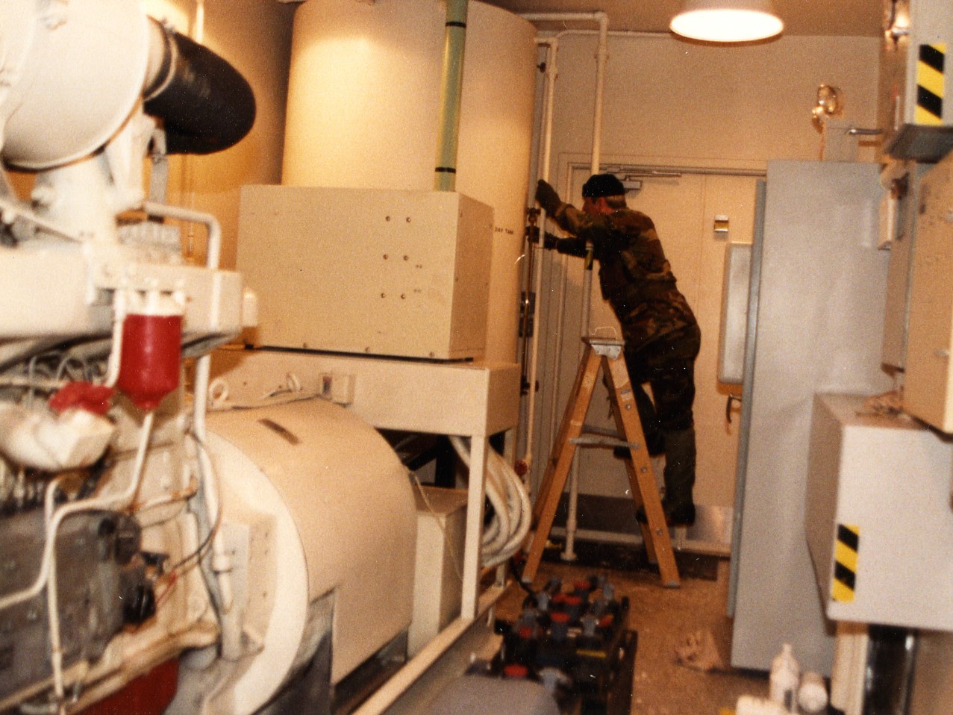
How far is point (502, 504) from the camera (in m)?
2.875
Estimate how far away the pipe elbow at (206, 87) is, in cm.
155.8
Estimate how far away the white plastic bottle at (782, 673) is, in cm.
256.8
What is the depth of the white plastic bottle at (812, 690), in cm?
257.6
